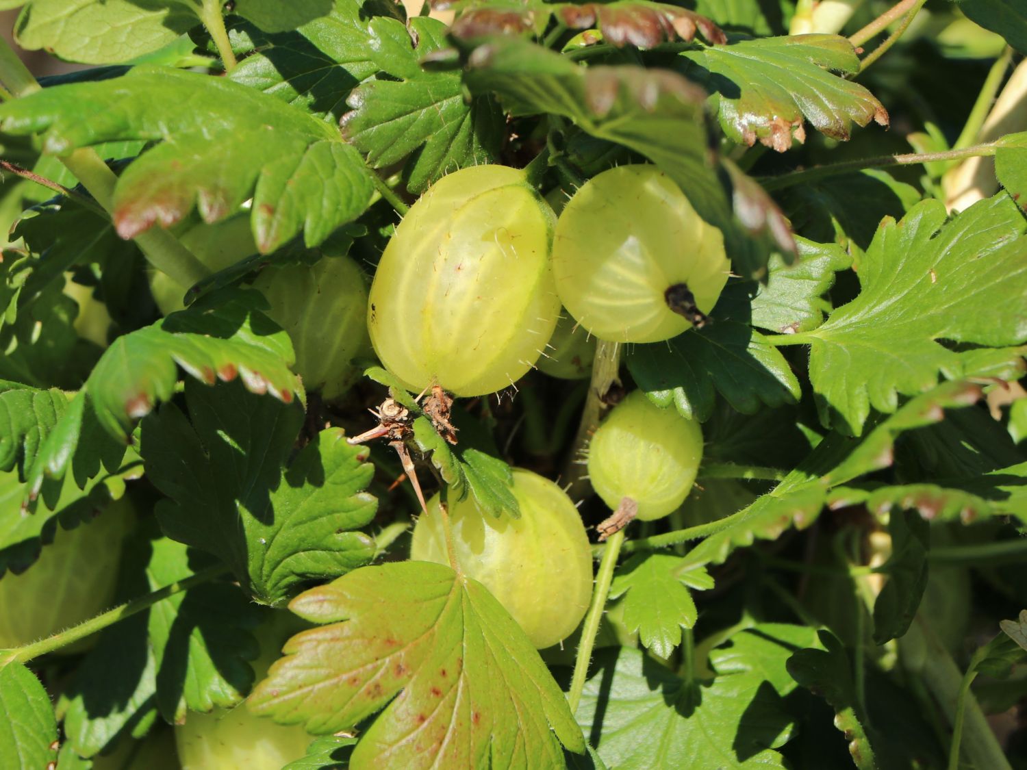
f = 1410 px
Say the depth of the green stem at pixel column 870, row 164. about 6.1 in
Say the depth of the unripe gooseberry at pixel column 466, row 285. about 5.1 in
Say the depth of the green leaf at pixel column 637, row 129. about 4.5 in
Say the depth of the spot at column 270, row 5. about 5.5 in
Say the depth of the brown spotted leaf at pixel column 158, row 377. about 4.7 in
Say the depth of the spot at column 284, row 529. about 5.6 in
